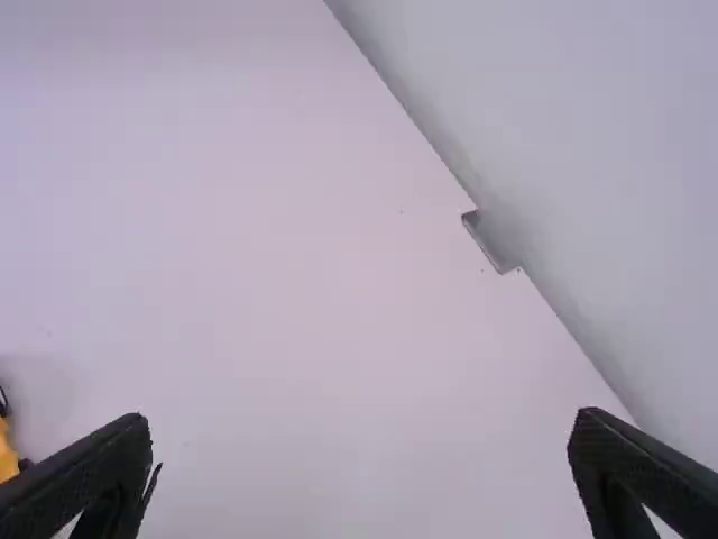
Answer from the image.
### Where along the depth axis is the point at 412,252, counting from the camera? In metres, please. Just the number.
0.358

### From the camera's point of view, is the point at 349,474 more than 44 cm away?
No

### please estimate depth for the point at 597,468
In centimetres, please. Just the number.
8.4

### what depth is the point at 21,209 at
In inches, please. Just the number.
9.9

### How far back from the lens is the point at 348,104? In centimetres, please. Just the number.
42.1

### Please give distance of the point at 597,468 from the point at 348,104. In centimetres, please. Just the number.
39.6

